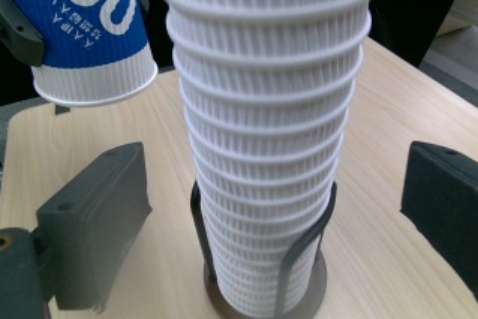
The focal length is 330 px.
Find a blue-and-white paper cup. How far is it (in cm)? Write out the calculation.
Pixel: (77, 0)
Edge pixels: (44, 35), (139, 9)
Span in the image = √((139 − 44)² + (35 − 9)²) = 98 px
Actual span ≈ 5.2 cm
Distance from the camera = focal length × actual span ÷ span in the image = 330 × 5.2 ÷ 98 = 17.5 cm
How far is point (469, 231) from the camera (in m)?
0.07
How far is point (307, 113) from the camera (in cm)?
11.9
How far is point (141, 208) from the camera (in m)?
0.09
